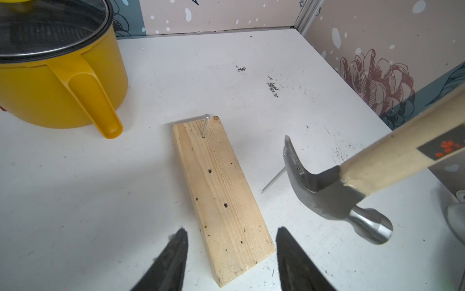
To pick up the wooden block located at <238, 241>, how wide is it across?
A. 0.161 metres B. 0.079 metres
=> B
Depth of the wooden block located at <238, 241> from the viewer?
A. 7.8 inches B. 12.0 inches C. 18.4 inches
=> A
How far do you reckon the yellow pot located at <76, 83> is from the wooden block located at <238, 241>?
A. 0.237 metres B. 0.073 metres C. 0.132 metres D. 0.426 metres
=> A
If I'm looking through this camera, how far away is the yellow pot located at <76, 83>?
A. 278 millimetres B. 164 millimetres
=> B
